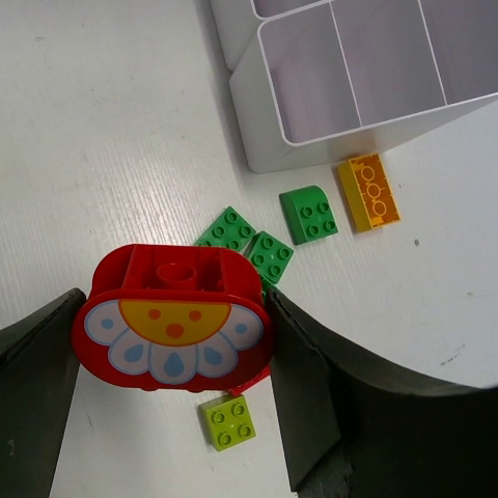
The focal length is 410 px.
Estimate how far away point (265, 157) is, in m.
0.321
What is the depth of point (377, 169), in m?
0.359
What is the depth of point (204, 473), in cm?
30.7
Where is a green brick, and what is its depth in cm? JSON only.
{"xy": [307, 210], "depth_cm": 33.8}
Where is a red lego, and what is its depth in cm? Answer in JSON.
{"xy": [173, 316], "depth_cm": 12.0}
